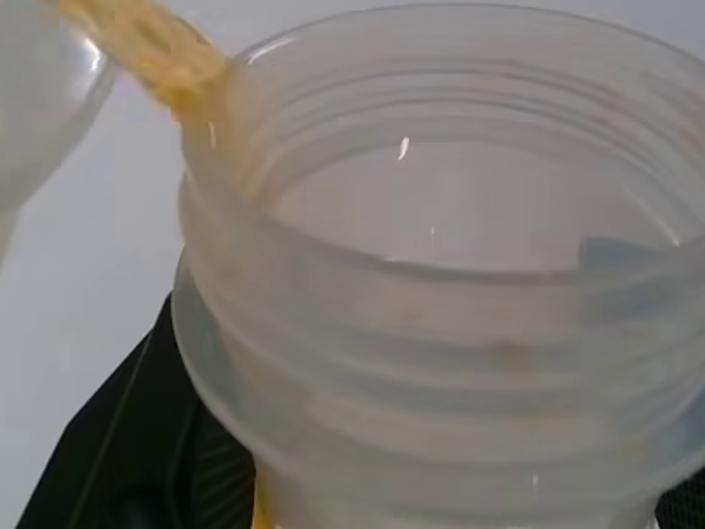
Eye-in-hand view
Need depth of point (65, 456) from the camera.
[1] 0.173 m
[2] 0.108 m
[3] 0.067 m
3
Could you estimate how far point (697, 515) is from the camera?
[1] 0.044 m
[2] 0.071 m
2
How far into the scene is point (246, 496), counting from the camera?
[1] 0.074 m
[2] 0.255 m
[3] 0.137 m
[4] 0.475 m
1
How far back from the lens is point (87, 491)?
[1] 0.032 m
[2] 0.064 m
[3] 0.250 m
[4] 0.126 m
2
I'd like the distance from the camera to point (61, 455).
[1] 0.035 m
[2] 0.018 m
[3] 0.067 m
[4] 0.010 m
3
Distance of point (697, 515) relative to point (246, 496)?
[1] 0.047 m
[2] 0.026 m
1
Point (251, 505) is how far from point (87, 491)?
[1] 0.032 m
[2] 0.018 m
2
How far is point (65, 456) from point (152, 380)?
0.010 m
